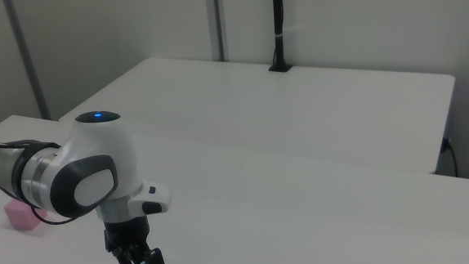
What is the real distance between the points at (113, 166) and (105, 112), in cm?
8.8
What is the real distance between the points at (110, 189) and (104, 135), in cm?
8.2
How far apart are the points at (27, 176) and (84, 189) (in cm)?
9.0
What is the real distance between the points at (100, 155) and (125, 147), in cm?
4.9
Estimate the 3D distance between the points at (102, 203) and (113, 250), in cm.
17.7
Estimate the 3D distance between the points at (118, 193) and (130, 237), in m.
0.092
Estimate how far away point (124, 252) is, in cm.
90.4
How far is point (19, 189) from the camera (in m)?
0.746
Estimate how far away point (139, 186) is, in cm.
82.0
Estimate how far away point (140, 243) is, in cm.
85.8
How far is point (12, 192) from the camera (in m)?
0.764
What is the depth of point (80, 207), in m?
0.718
